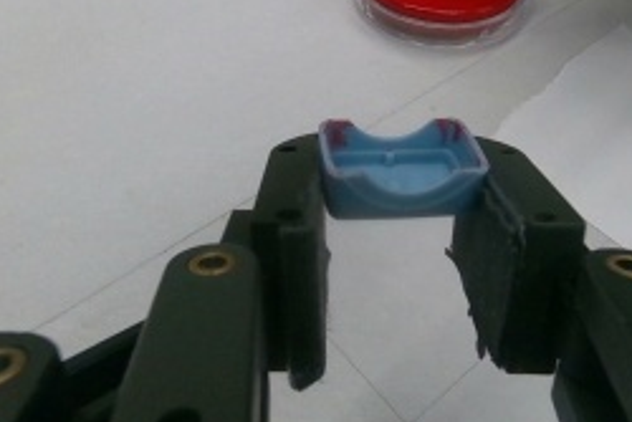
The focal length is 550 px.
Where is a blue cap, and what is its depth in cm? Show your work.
Location: (400, 168)
Endpoints: (325, 171), (489, 167)
Size in pixels = √((489 - 325)² + (171 - 167)²) = 164 px
True size ≈ 3.1 cm
Distance from the camera = focal length · true size / size in pixels = 550 · 3.1 / 164 = 10.4 cm
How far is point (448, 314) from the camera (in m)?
0.17
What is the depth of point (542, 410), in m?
0.15
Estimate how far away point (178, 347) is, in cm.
6.4
